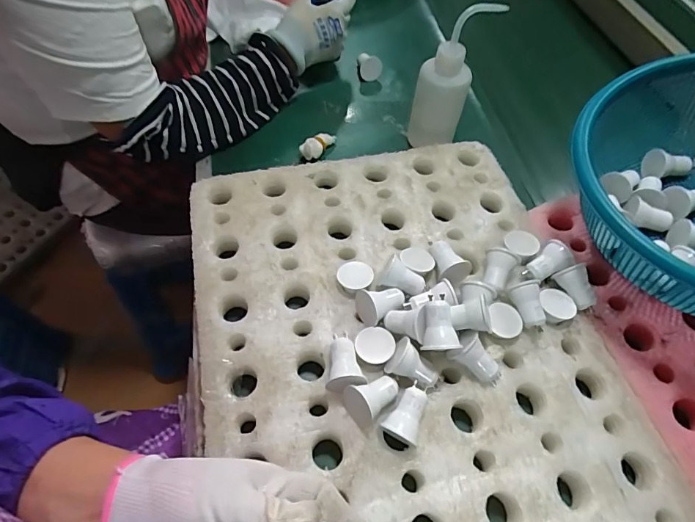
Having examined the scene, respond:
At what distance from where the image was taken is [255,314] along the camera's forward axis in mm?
392

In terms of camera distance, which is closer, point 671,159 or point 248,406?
point 248,406

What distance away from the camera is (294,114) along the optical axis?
1.939 feet

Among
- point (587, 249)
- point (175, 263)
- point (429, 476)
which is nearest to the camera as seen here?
point (429, 476)

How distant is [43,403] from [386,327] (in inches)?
10.48

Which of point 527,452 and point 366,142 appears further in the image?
point 366,142

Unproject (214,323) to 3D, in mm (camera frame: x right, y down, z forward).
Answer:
(-122, 57, 386)

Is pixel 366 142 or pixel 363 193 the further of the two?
pixel 366 142

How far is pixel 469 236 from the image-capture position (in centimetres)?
45.6

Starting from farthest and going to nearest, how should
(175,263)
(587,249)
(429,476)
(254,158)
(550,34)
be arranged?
(550,34) → (175,263) → (254,158) → (587,249) → (429,476)

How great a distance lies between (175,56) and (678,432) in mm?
667

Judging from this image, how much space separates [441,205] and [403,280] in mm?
125

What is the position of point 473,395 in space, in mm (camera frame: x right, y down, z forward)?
(109, 116, 365)

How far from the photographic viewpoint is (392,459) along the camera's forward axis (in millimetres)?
336

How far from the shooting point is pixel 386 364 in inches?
14.34

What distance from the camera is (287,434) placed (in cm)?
34.1

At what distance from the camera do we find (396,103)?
62.4 cm

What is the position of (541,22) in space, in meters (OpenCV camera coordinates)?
(0.517, -0.636, 1.112)

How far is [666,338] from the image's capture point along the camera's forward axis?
1.279 ft

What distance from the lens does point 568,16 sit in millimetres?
1079

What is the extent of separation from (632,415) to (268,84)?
0.539m

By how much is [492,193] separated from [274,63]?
31.7cm

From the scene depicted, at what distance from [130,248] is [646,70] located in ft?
2.487
